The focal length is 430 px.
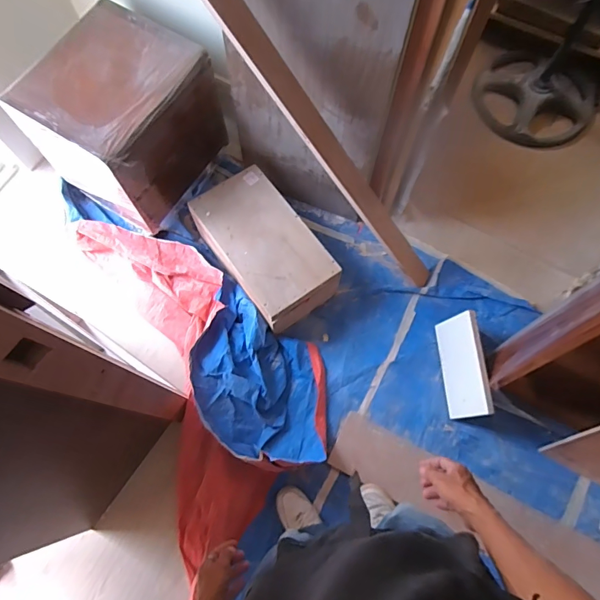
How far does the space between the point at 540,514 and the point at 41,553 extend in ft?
4.93

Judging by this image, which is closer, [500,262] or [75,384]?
[75,384]

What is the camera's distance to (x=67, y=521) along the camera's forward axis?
1.17 m

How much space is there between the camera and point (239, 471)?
127.8 cm

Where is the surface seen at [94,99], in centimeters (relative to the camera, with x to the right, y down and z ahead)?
(-59.9, -58.3, 123.9)

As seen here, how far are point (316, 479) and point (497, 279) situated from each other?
95.6 centimetres

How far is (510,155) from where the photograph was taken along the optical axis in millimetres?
1847

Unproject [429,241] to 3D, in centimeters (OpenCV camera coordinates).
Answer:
(48.2, -21.9, 164.0)

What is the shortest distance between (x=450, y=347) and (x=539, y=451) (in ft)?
1.34

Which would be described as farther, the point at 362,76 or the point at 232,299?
the point at 232,299

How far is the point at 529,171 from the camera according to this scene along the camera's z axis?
184.3cm

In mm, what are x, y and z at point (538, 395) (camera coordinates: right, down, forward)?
(693, 280, 1288)

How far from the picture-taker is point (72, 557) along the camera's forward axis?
1263 mm

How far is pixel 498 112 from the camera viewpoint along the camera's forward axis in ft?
6.00

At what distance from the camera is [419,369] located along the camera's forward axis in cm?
145.2

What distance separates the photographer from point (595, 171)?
180.3 centimetres

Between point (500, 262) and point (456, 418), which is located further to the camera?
point (500, 262)

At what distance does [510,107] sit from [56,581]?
7.729 ft

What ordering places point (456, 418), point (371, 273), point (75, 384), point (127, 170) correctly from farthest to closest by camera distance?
point (371, 273) → point (456, 418) → point (127, 170) → point (75, 384)

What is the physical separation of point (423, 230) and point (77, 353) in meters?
1.32

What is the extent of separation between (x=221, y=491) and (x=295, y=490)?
0.745 ft

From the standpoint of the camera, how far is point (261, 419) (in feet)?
4.49

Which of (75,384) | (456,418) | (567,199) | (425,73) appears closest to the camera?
(75,384)
